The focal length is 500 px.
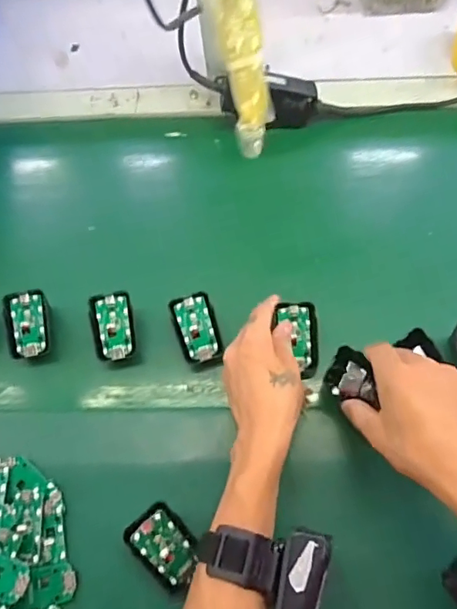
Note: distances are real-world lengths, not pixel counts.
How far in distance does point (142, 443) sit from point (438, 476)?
269mm

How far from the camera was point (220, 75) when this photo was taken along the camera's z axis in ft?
2.046

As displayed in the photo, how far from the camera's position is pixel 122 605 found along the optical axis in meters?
0.427

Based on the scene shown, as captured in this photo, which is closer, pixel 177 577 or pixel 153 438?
pixel 177 577

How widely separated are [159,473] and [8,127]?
20.29 inches

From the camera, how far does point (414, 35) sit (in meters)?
0.734

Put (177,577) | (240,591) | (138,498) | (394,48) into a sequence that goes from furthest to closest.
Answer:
(394,48), (138,498), (177,577), (240,591)

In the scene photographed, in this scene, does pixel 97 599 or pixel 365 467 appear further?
pixel 365 467

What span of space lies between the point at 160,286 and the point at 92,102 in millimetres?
274

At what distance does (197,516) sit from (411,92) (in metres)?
0.589

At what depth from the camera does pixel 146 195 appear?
69.6 centimetres

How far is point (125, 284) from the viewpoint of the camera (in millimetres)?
689

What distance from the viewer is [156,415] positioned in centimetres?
49.9

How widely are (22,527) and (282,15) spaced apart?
71.8 centimetres

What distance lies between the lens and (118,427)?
0.494 metres

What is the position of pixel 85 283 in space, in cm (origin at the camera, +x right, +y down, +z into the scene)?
(-18.3, -2.7, 65.2)

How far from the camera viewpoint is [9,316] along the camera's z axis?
53.2 centimetres

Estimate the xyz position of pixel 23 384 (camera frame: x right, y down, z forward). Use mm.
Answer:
(-212, 83, 532)

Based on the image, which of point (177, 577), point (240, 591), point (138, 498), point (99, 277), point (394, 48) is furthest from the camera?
point (394, 48)

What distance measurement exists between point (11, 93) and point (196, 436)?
1.847 feet

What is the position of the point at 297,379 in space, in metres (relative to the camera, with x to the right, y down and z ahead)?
(0.061, 0.065, 0.436)

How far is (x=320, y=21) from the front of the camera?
72.7cm

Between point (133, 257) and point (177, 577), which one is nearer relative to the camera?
point (177, 577)
